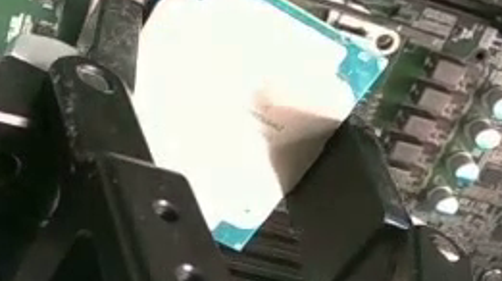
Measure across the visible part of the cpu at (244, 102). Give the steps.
True size ~ 4.3 cm
Edges: (144, 22), (314, 158)
Size in the image = sqrt((314 - 144)**2 + (158 - 22)**2) = 218 px
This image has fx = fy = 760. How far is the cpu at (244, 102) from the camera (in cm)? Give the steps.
Distance = focal length * true size / size in the image = 760 * 4.3 / 218 = 15.0 cm
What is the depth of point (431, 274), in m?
0.111
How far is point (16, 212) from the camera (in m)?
0.107
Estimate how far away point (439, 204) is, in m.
0.268
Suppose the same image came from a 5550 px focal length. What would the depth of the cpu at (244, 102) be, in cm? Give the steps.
Distance = focal length * true size / size in the image = 5550 * 4.3 / 218 = 109.5 cm
